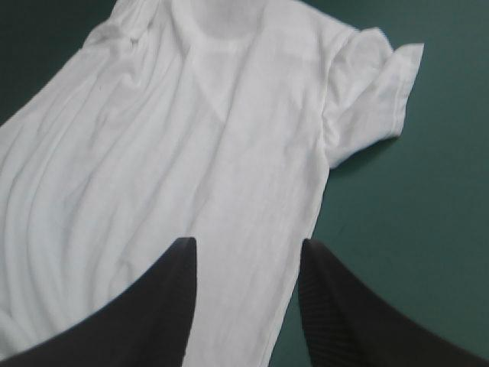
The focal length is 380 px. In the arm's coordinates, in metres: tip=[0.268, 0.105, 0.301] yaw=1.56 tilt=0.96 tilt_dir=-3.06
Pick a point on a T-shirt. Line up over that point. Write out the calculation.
T-shirt: pixel (192, 130)
Spot straight below the gripper: (275, 359)
Offset right in the picture ~ -0.089 m
Offset up in the picture ~ 0.237 m
Picture right, in the arm's axes = (cos(yaw), sin(yaw)) = (cos(1.56), sin(1.56)) = (0.011, 1.000)
Picture up, in the arm's axes = (-sin(yaw), cos(yaw)) = (-1.000, 0.011)
Move = offset right * picture right + offset up * picture up = -0.089 * (0.011, 1.000) + 0.237 * (-1.000, 0.011) = (-0.238, -0.086) m
Target = tip + move = (0.268, 0.105) + (-0.238, -0.086) = (0.030, 0.019) m
Distance to move = sqrt((-0.238)**2 + (-0.086)**2) = 0.253 m
Lined up before the move (within 0.02 m)? 0.253 >= 0.02, so no
